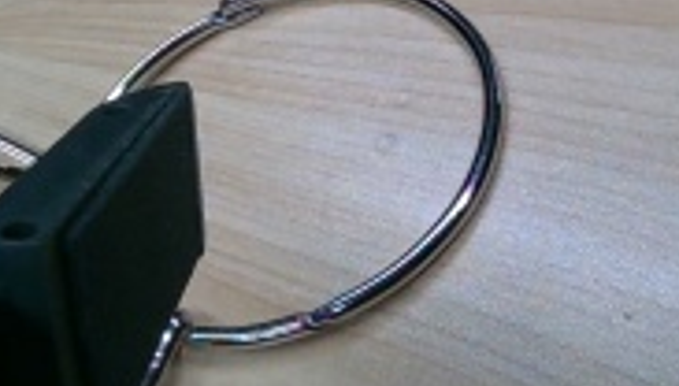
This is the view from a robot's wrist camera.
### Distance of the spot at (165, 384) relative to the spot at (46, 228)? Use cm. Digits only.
7.9

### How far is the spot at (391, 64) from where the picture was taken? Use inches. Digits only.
6.4

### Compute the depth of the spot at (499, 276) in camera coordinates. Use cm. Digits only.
13.2

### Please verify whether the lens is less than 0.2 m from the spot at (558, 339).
Yep

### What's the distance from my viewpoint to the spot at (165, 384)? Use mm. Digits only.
143

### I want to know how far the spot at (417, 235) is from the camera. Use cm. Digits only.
14.1

